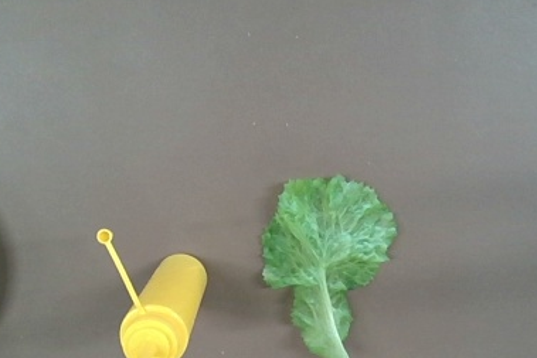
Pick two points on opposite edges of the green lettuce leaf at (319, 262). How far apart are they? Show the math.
True size: about 14.0 cm
Edge pixels: (298, 327), (348, 179)
Size in the image = sqrt((348 - 298)^2 + (327 - 179)^2) = 156 px
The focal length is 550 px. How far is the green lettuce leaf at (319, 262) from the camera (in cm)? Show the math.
Distance = focal length * true size / size in the image = 550 * 14.0 / 156 = 49.4 cm
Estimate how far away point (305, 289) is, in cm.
49.2
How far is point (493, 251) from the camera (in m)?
0.500
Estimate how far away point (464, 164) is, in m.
0.482
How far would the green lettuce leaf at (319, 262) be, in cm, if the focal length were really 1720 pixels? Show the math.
Distance = focal length * true size / size in the image = 1720 * 14.0 / 156 = 154.4 cm
